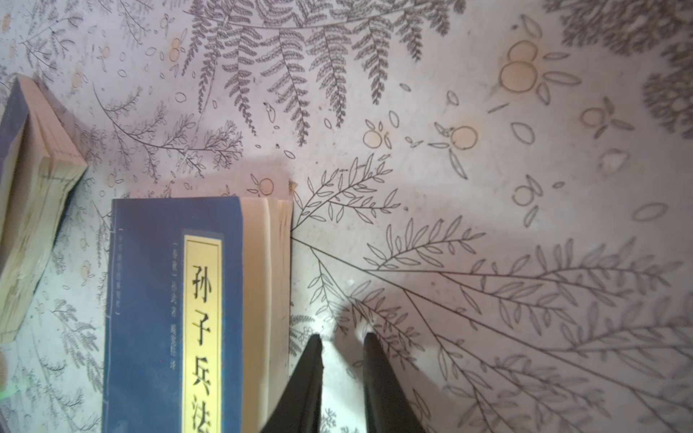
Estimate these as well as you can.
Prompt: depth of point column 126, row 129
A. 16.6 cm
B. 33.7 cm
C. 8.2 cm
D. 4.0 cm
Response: A.

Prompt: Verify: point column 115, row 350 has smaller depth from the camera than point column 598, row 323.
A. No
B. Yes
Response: A.

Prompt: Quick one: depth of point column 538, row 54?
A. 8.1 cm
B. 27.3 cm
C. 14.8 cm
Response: A.

